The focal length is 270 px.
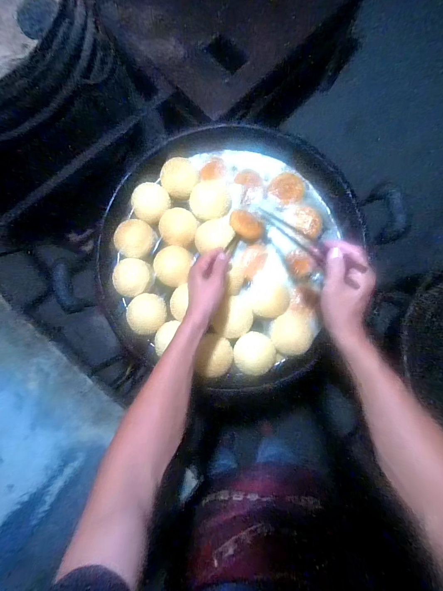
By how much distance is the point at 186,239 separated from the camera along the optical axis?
0.64 meters

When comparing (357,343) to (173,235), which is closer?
(357,343)

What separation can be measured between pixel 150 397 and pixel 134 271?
0.34 metres

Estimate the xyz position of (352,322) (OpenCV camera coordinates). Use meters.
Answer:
(0.185, 0.038, 0.380)

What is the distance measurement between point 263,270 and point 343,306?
0.972 ft

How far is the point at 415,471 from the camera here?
32.0cm

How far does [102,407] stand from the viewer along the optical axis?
1.744 feet

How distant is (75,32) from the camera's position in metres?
0.63

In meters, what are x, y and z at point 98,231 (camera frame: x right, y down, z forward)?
(-0.293, -0.153, 0.641)

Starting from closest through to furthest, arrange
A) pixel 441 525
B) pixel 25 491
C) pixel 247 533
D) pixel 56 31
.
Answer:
pixel 441 525 < pixel 247 533 < pixel 25 491 < pixel 56 31

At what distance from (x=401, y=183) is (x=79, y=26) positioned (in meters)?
0.82

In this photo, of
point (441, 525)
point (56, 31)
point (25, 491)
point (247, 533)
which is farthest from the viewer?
point (56, 31)

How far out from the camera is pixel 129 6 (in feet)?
2.43

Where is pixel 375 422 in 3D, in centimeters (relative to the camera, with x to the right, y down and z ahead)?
(20.6, 17.0, 36.0)

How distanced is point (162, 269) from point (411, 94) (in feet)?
1.96

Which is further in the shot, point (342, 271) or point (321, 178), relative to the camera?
point (321, 178)

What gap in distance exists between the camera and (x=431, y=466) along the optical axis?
31.2cm

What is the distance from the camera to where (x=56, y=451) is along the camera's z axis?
0.54 m

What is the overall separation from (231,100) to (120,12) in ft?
1.33

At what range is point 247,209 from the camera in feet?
2.21

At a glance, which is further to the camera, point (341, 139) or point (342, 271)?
point (341, 139)

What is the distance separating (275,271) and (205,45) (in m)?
0.81

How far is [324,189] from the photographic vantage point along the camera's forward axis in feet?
2.18
